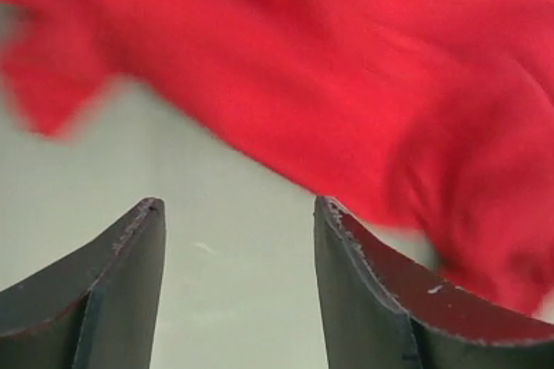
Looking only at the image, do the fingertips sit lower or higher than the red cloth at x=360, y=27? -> lower
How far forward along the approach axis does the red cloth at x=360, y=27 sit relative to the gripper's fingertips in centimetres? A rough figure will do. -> 19
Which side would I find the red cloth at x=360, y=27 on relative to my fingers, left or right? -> right
